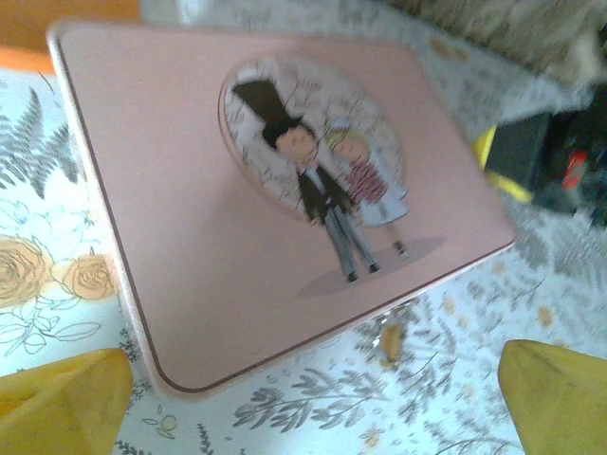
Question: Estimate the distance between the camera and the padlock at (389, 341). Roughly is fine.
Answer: 11 in

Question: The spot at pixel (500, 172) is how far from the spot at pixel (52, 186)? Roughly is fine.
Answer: 12 in

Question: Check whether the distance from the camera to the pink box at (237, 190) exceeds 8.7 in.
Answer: No

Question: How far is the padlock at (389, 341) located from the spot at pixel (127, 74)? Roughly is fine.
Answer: 9 in

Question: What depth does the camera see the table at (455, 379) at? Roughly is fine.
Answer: 11 in

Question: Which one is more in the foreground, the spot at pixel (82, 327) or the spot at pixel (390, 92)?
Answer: The spot at pixel (82, 327)

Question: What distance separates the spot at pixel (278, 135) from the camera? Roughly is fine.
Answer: 8 in

